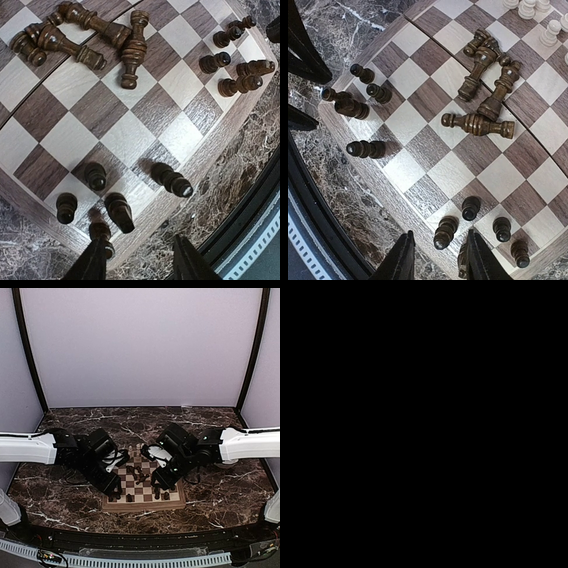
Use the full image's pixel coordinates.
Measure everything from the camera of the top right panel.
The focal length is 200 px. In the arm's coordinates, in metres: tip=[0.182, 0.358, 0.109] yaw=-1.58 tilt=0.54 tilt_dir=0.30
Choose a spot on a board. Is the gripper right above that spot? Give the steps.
Board: pixel (395, 204)
Going straight down, the gripper lands at: (456, 206)
Gap right in the picture ~ -0.057 m
Gap up in the picture ~ -0.002 m
Picture right, in the arm's axes = (cos(yaw), sin(yaw)) = (cos(-1.58), sin(-1.58)) = (-0.009, -1.000)
Picture up, in the arm's axes = (-sin(yaw), cos(yaw)) = (1.000, -0.009)
Move = gap right * picture right + gap up * picture up = -0.057 * (-0.009, -1.000) + (-0.002) * (1.000, -0.009) = (-0.001, 0.057) m
New position = tip + move = (0.182, 0.358) + (-0.001, 0.057) = (0.181, 0.415) m
Distance to move = sqrt((-0.001)**2 + 0.057**2) = 0.057 m
Lined up (within 0.02 m)? 0.057 >= 0.02, so no
